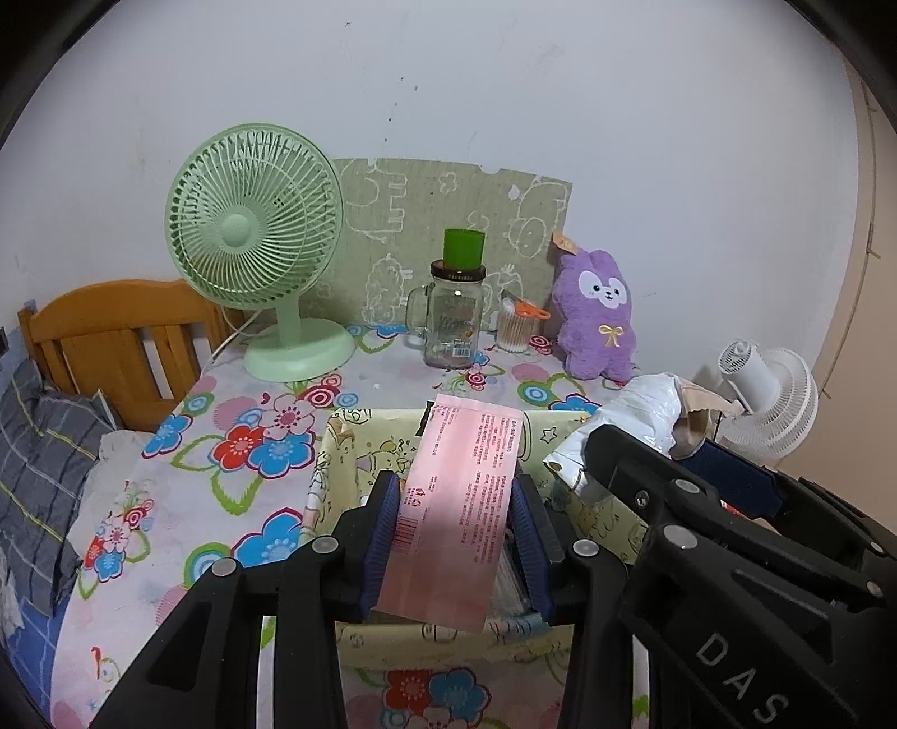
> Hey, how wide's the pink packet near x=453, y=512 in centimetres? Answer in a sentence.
It's about 3.6 centimetres across.
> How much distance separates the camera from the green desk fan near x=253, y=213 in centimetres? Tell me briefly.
About 26.0 centimetres.
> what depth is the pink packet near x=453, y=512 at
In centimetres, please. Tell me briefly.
About 11.2 centimetres.
